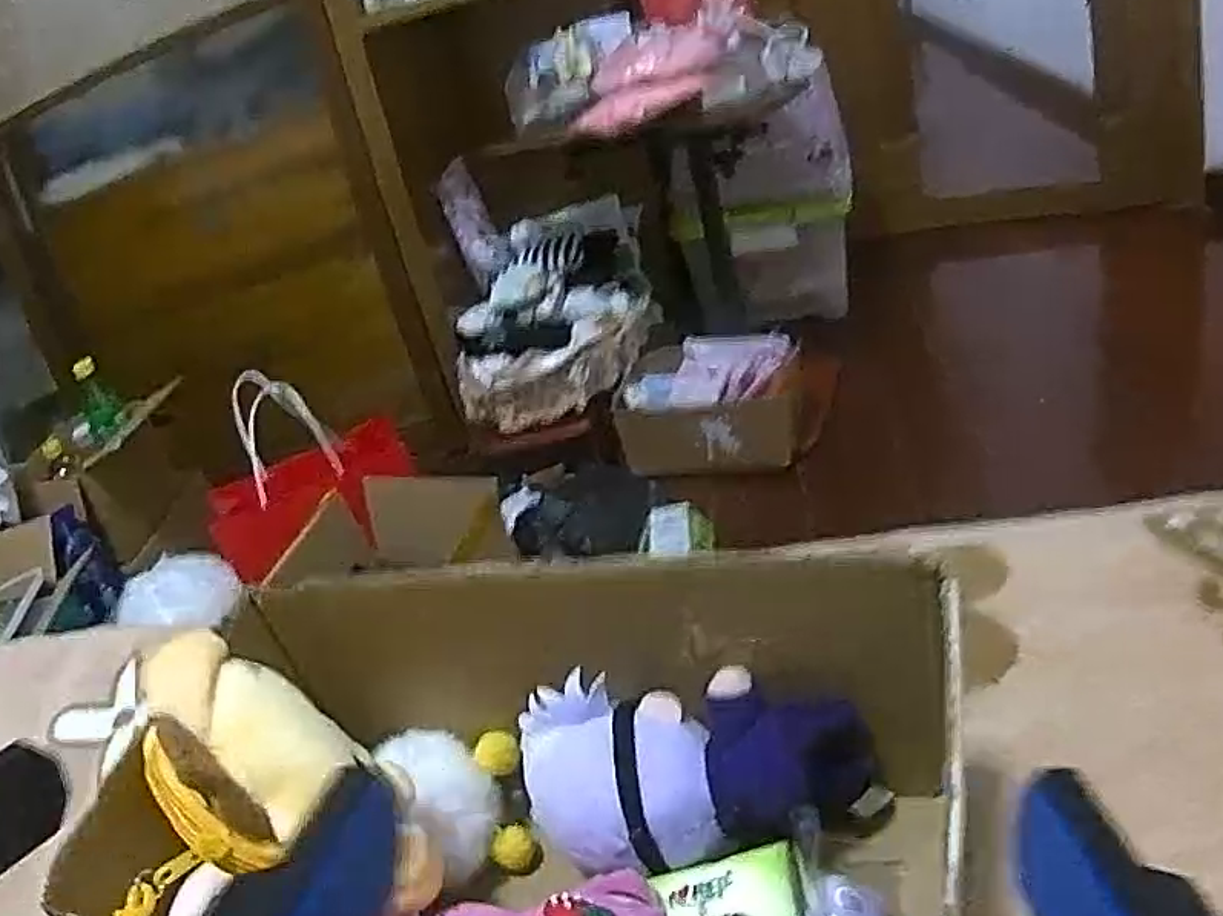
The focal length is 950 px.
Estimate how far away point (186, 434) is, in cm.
130.6
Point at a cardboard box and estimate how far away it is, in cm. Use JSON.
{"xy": [751, 434], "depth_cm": 123.6}
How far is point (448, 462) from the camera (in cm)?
138.4
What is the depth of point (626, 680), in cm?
29.4
